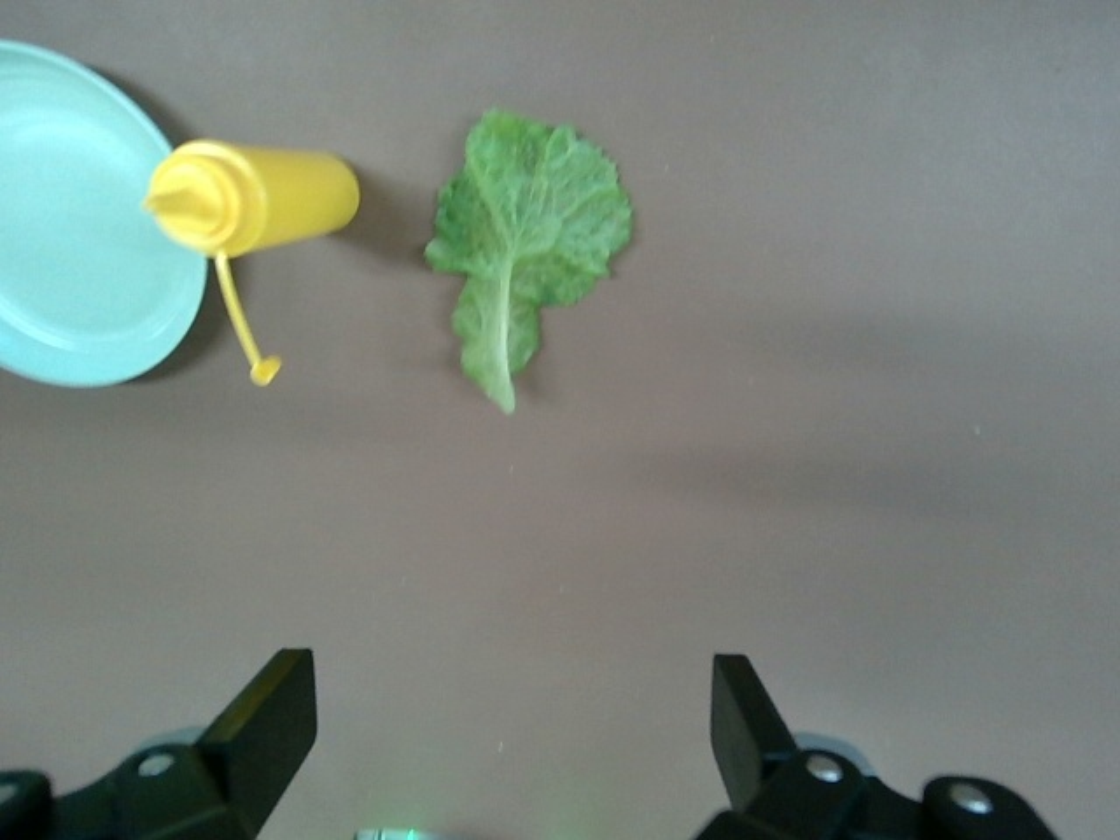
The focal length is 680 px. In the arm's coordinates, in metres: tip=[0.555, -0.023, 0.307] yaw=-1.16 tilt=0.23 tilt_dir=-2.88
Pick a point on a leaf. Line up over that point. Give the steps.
Leaf: at (534, 214)
Where the gripper would land: (559, 356)
Offset right in the picture ≈ -0.013 m
Offset up in the picture ≈ 0.093 m
Picture right, in the arm's axes = (cos(yaw), sin(yaw)) = (cos(-1.16), sin(-1.16)) = (0.399, -0.917)
Picture up, in the arm's axes = (-sin(yaw), cos(yaw)) = (0.917, 0.399)
Move = offset right * picture right + offset up * picture up = -0.013 * (0.399, -0.917) + 0.093 * (0.917, 0.399) = (0.080, 0.049) m
Target = tip + move = (0.555, -0.023) + (0.080, 0.049) = (0.635, 0.026) m
Length of the move = sqrt(0.080^2 + 0.049^2) = 0.094 m
Already lined up (within 0.02 m)? 0.094 >= 0.02, so no
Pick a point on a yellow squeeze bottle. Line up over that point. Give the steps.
Yellow squeeze bottle: at (228, 200)
Where the gripper would land: (559, 356)
Offset right in the picture ≈ -0.131 m
Offset up in the picture ≈ 0.105 m
Picture right, in the arm's axes = (cos(yaw), sin(yaw)) = (cos(-1.16), sin(-1.16)) = (0.399, -0.917)
Picture up, in the arm's axes = (-sin(yaw), cos(yaw)) = (0.917, 0.399)
Move = offset right * picture right + offset up * picture up = -0.131 * (0.399, -0.917) + 0.105 * (0.917, 0.399) = (0.044, 0.162) m
Target = tip + move = (0.555, -0.023) + (0.044, 0.162) = (0.599, 0.139) m
Length of the move = sqrt(0.044^2 + 0.162^2) = 0.168 m
Already lined up (within 0.02 m)? 0.168 >= 0.02, so no
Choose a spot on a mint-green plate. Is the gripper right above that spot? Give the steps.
Mint-green plate: at (98, 293)
Where the gripper would land: (559, 356)
Offset right in the picture ≈ -0.301 m
Offset up in the picture ≈ 0.045 m
Picture right, in the arm's axes = (cos(yaw), sin(yaw)) = (cos(-1.16), sin(-1.16)) = (0.399, -0.917)
Picture up, in the arm's axes = (-sin(yaw), cos(yaw)) = (0.917, 0.399)
Move = offset right * picture right + offset up * picture up = -0.301 * (0.399, -0.917) + 0.045 * (0.917, 0.399) = (-0.079, 0.294) m
Target = tip + move = (0.555, -0.023) + (-0.079, 0.294) = (0.476, 0.271) m
Length of the move = sqrt((-0.079)^2 + 0.294^2) = 0.304 m
Lined up (within 0.02 m)? 0.304 >= 0.02, so no
